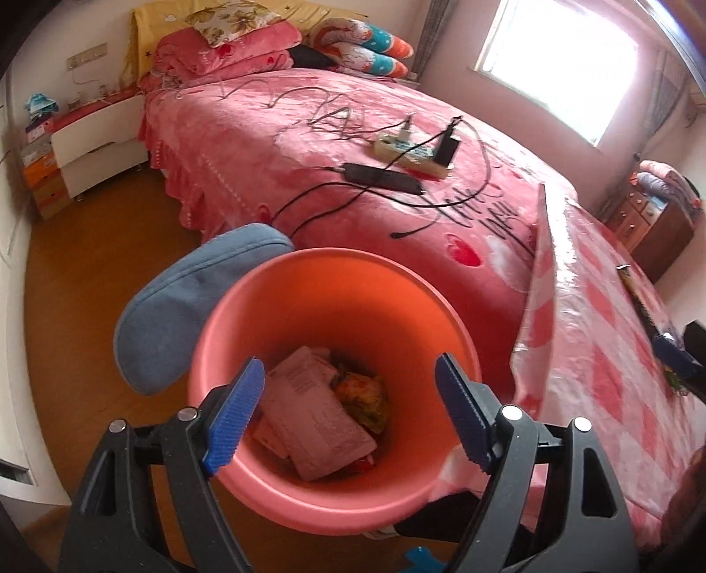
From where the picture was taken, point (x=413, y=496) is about 13 centimetres away.
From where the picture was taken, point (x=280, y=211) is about 38 centimetres away.
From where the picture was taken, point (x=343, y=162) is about 44 centimetres away.
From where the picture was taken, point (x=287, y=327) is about 27 centimetres away.
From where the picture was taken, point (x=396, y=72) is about 157 centimetres away.
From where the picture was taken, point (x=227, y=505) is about 44 centimetres away.
